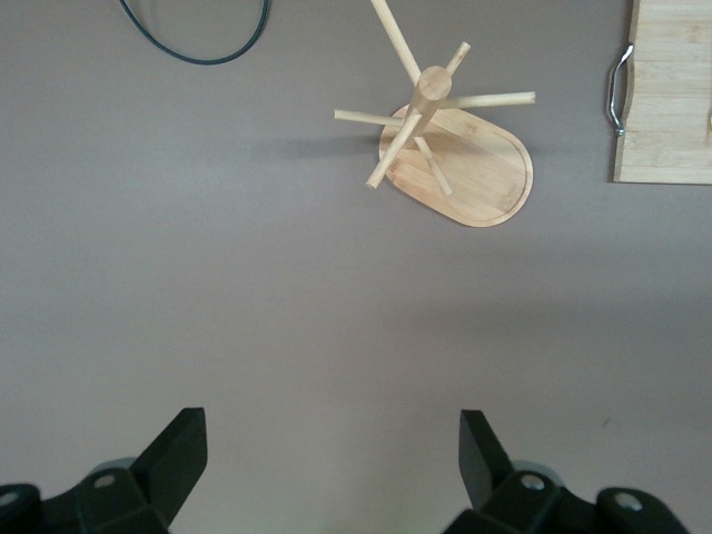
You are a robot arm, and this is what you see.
Q: Need depth of the spot at pixel <539, 115> from the camera.
A: 58.8 cm
Q: Please determine how far apart the spot at pixel <603, 336> and the spot at pixel <78, 263> are.
A: 78.6 cm
Q: What is the true 3D distance from the spot at pixel <539, 115> to the spot at pixel <23, 296>?
A: 79.8 cm
Q: At what distance from the camera does the spot at pixel <78, 263> appear?
A: 63.8 cm
